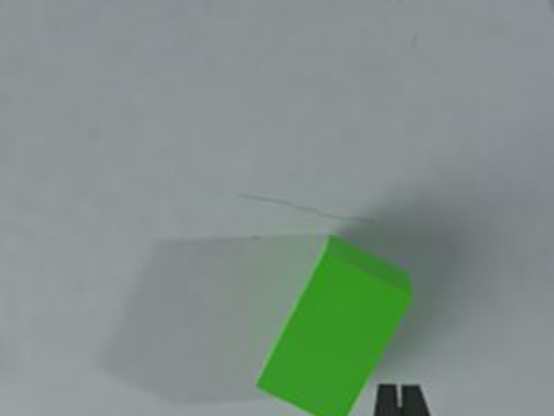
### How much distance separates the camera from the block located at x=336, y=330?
Looks like 186 millimetres.

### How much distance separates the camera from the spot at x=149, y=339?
Looks like 220 millimetres.

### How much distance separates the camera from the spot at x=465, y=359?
Looks like 205 millimetres.

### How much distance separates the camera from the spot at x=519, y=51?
Looks like 185 millimetres.

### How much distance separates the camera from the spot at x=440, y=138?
Looks like 194 millimetres.

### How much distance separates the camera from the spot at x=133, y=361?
Looks like 222 millimetres.

